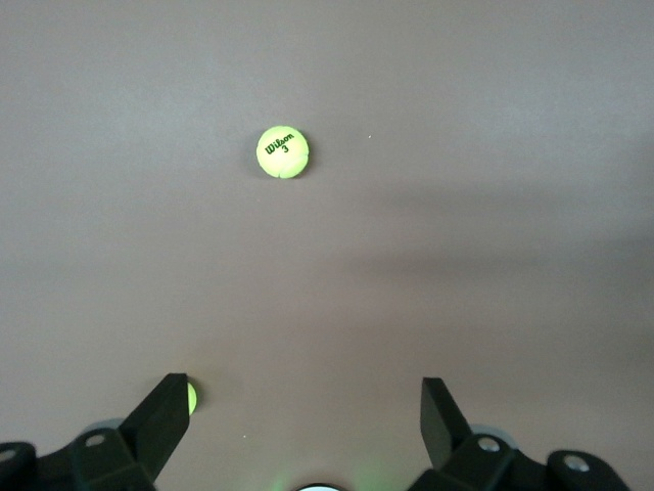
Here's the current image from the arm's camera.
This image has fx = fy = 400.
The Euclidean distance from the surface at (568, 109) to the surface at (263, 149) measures 17.0 inches.
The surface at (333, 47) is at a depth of 20.8 inches.
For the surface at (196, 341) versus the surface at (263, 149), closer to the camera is the surface at (263, 149).
